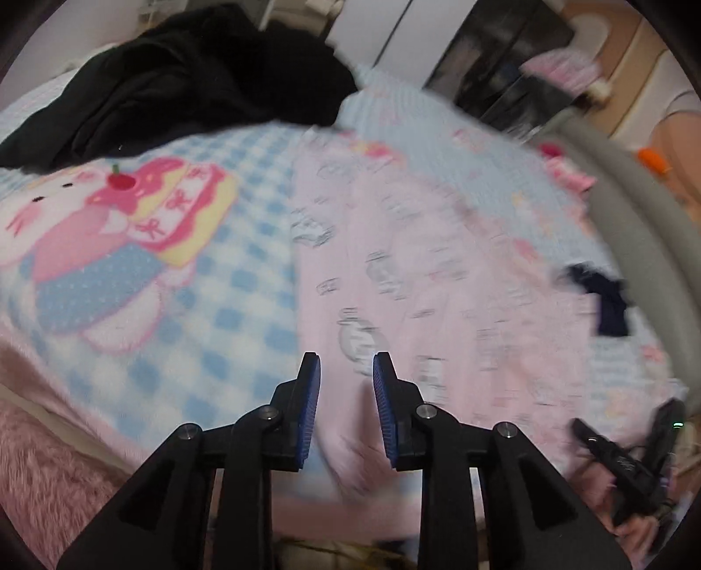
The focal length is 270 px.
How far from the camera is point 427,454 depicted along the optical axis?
6.4cm

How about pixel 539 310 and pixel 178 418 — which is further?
pixel 539 310

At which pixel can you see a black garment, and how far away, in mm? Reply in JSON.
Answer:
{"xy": [184, 83], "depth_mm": 192}

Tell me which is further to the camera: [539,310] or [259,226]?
[539,310]

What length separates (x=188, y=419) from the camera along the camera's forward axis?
101 millimetres

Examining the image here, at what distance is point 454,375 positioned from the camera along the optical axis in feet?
0.607

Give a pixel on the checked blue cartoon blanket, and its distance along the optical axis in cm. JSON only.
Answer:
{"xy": [228, 307], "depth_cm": 14.4}

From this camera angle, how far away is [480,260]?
302 mm

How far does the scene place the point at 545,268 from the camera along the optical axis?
41.5 centimetres

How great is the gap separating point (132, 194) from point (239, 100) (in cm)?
19.1

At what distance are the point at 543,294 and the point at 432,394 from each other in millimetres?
318

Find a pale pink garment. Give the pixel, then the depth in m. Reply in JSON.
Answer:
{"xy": [421, 272], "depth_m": 0.233}

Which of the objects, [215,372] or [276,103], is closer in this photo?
[215,372]

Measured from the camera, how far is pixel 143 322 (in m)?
0.108

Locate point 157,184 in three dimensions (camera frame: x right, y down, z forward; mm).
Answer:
(-152, -87, 169)

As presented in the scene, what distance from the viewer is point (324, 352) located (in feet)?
0.500

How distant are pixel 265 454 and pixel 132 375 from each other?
82 mm

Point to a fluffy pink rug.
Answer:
[48, 478]

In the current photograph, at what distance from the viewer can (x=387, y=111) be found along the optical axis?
1.916ft

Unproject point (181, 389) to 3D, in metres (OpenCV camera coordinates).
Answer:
(-0.078, 0.047, 0.107)

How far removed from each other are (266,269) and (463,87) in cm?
212.0
